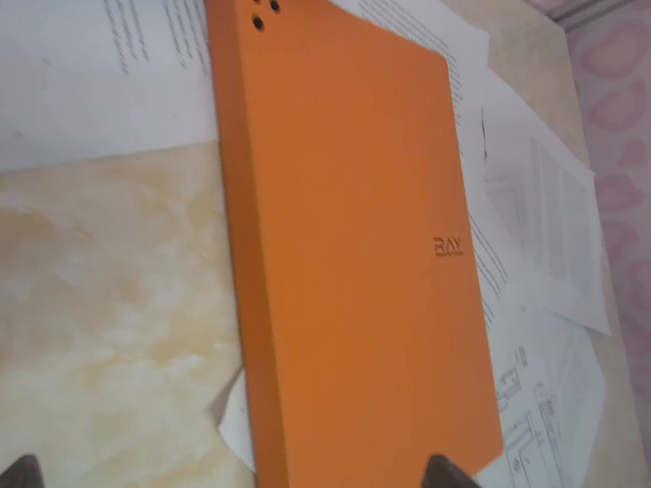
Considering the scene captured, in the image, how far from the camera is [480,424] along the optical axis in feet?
1.09

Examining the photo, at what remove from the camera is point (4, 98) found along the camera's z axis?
0.13 metres

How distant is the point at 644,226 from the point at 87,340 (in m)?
0.74

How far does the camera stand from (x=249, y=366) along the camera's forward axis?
0.19 meters

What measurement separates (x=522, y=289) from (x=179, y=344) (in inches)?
14.43

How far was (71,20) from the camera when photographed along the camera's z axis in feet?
0.49

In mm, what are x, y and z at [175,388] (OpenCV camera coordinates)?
(-65, 59, 159)

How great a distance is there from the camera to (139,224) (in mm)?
161

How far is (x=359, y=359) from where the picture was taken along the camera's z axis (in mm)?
235

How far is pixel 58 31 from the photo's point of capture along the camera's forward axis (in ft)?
0.48

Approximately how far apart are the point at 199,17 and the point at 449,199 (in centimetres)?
23.1

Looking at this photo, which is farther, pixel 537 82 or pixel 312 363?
pixel 537 82

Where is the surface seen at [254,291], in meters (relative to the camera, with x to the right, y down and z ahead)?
(-0.036, 0.022, 0.188)

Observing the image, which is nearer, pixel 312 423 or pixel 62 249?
pixel 62 249

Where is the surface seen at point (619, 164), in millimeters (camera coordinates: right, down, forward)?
(400, -105, 686)

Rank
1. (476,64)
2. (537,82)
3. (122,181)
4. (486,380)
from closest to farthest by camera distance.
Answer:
(122,181), (486,380), (476,64), (537,82)

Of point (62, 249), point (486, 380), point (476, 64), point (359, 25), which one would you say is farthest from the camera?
point (476, 64)

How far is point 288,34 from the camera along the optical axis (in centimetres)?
23.0

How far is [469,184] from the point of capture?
39.4 centimetres

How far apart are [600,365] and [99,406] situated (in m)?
0.59

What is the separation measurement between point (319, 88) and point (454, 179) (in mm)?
160

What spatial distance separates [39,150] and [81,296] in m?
0.06

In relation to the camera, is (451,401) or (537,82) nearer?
(451,401)
